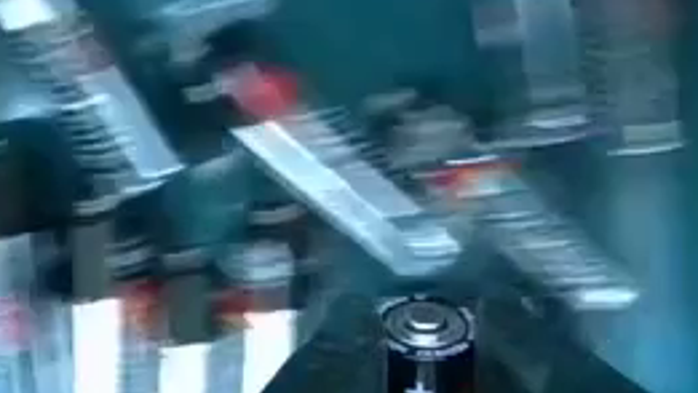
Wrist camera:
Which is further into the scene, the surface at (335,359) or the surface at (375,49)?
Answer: The surface at (375,49).
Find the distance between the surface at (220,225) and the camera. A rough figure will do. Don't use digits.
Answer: Fourteen centimetres.
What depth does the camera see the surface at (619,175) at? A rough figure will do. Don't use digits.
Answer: Fourteen centimetres.
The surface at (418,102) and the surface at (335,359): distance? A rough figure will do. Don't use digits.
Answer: Six centimetres.
